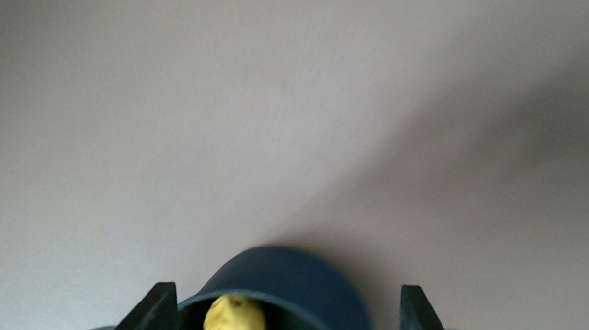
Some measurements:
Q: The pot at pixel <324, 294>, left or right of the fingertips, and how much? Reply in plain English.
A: The lateral move that lines the hand up with the pot at pixel <324, 294> is 1.8 cm to the right.
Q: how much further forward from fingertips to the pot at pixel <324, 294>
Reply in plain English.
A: The pot at pixel <324, 294> lies ahead of the gripper tips, along the gripper axis, by 11.6 cm.
